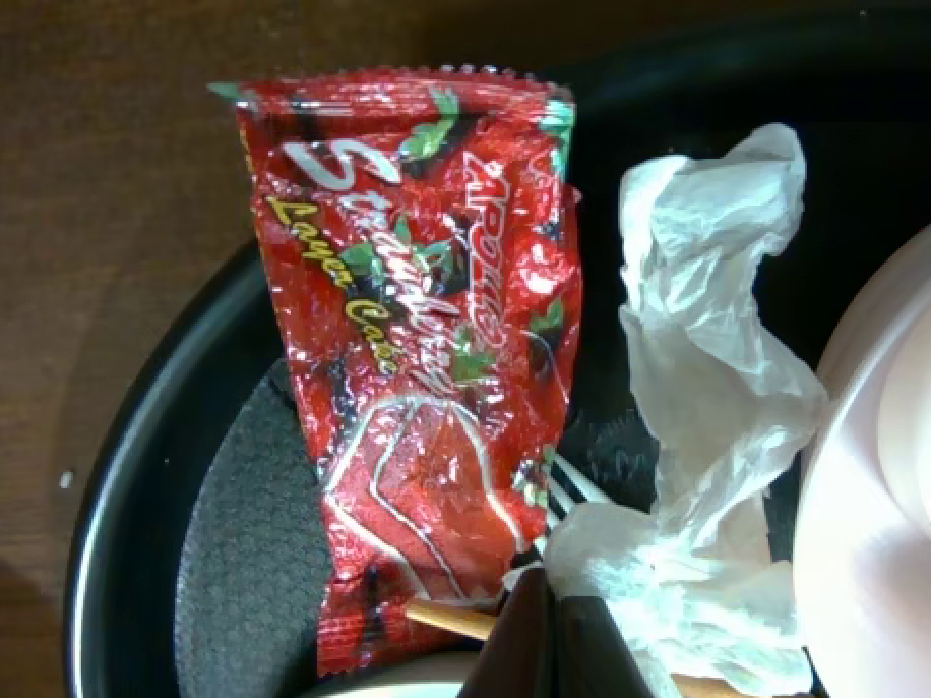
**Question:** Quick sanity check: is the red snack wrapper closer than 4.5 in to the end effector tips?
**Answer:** yes

